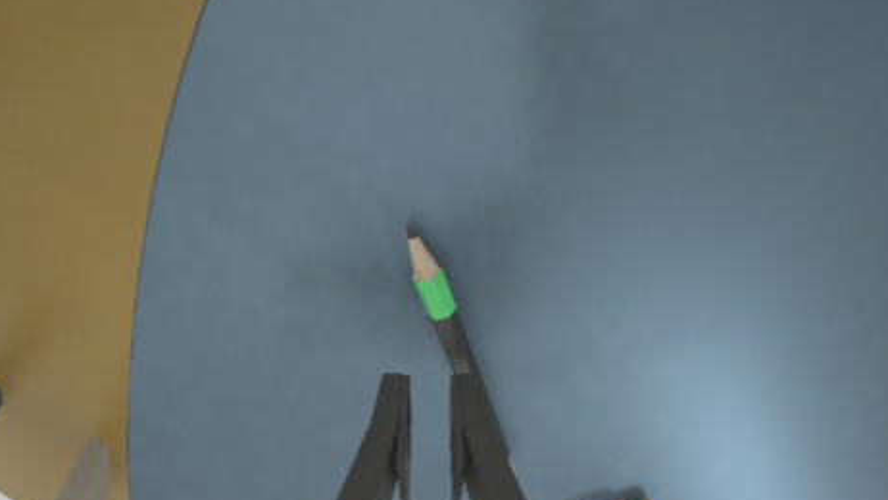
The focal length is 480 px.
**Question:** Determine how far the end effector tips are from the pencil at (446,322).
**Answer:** ~2.0 centimetres

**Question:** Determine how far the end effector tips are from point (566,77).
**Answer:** ~8.4 centimetres

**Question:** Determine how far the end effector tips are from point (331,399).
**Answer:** ~4.6 centimetres

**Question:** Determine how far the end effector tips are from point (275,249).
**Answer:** ~5.6 centimetres

